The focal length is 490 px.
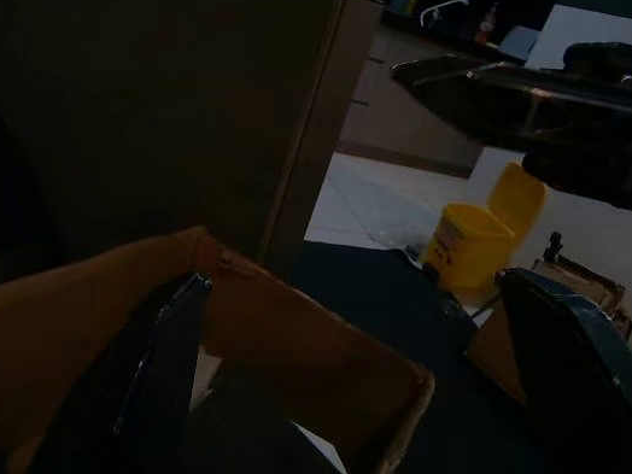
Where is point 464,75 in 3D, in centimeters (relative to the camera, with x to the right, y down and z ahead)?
(4.8, -5.3, 15.8)

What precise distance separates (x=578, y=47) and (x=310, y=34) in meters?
0.404

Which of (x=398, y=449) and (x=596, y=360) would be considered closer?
(x=596, y=360)

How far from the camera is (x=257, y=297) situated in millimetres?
541

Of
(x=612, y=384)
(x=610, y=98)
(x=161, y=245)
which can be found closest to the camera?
(x=612, y=384)

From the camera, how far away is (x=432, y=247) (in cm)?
169.3

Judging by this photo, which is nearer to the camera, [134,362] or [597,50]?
[134,362]

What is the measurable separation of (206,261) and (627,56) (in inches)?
17.87

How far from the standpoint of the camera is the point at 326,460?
359 mm

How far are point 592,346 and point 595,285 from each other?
130.8 centimetres

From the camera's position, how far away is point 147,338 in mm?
79

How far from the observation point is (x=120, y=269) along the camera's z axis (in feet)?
1.472

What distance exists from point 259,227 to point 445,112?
1.618 ft

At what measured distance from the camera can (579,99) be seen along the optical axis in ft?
0.512

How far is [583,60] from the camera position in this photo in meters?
0.183

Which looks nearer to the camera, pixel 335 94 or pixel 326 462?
pixel 326 462

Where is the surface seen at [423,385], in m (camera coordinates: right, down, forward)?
(0.099, 0.136, 0.455)

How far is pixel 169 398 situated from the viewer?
8.6 centimetres

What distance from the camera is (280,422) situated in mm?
368

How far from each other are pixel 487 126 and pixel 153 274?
40.3 centimetres

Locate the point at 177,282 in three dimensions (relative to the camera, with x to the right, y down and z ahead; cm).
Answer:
(-2.7, 0.9, 9.6)

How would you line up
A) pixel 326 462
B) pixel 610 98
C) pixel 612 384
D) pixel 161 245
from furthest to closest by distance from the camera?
pixel 161 245 > pixel 326 462 > pixel 610 98 > pixel 612 384

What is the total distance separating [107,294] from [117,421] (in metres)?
0.413
